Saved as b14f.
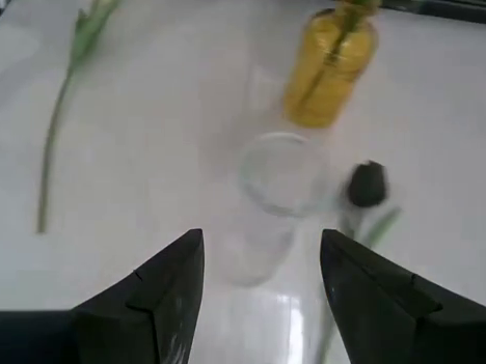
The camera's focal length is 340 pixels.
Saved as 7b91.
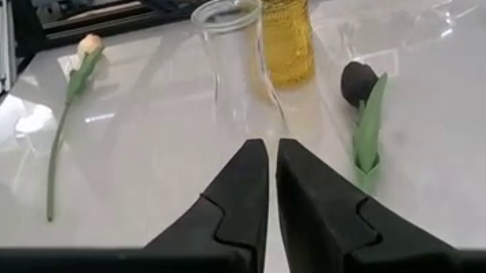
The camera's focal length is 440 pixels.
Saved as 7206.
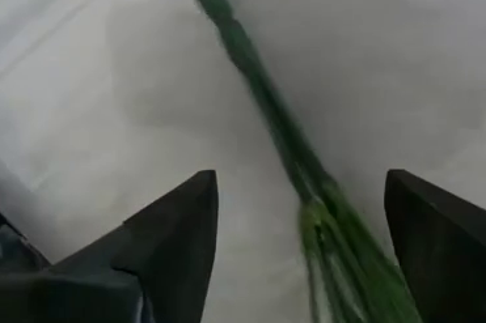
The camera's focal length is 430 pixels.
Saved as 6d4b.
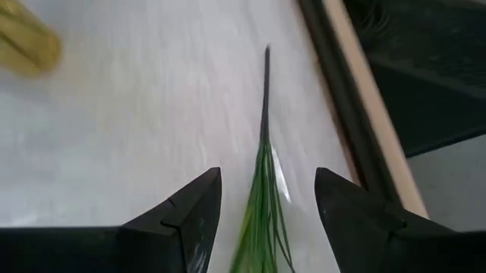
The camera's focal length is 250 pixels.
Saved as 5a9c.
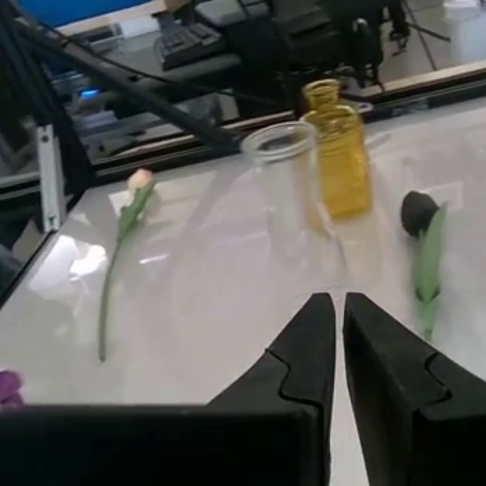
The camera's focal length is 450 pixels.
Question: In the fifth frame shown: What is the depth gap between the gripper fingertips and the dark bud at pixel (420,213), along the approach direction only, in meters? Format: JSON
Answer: {"result_m": 0.270}

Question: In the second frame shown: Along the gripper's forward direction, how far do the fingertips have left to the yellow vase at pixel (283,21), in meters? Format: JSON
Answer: {"result_m": 0.326}

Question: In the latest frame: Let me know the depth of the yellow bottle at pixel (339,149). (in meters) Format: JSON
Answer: {"result_m": 0.420}

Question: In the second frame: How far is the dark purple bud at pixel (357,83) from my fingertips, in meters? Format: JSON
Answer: {"result_m": 0.297}

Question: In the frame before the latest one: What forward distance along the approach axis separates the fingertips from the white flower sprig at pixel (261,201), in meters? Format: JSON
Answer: {"result_m": 0.085}

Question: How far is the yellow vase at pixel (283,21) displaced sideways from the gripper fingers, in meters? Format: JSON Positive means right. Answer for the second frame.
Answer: {"right_m": 0.040}

